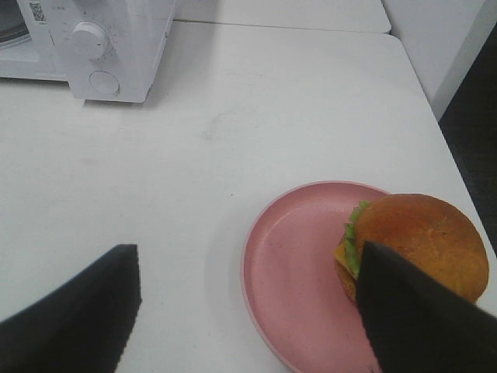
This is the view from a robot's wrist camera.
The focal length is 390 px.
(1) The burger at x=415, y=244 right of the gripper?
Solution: yes
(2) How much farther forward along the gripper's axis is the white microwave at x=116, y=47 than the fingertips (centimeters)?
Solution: 37.4 centimeters
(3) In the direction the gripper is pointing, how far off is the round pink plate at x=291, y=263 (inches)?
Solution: 8.6 inches
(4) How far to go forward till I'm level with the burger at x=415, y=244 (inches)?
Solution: 5.1 inches
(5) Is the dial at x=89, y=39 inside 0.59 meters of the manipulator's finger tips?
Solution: yes
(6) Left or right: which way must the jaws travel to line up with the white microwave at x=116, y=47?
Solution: left
